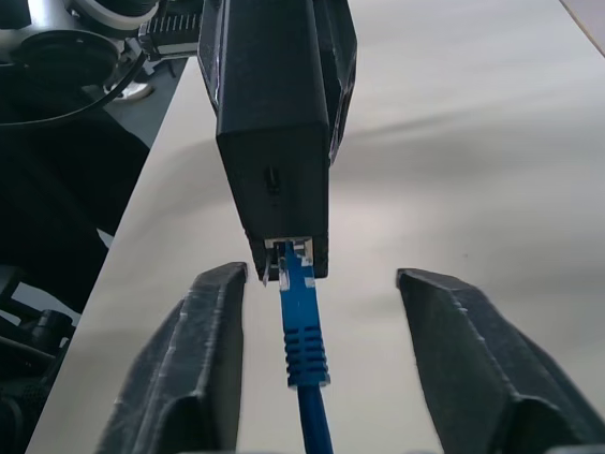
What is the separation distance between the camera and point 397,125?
316 mm

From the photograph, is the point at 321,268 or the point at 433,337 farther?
the point at 321,268

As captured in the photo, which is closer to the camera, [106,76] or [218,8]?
[218,8]

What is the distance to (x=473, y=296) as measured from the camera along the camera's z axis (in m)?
0.08

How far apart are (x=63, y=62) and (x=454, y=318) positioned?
288mm

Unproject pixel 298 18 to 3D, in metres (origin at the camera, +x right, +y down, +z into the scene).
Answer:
(-0.001, -0.047, 0.096)

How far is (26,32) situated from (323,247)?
0.817ft

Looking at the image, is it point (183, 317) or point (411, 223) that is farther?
point (411, 223)

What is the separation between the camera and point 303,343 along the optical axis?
0.10 metres

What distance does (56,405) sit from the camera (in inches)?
10.09

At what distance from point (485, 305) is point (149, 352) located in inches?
2.23

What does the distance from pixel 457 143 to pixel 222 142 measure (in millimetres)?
244

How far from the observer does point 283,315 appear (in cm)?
10.0

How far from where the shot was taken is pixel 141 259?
307mm

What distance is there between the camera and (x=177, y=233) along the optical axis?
314 millimetres

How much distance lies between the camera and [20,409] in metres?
0.29

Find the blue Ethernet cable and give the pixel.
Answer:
(305,346)

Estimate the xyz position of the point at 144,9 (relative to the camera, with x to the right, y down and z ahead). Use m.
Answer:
(-0.093, -0.128, 0.245)
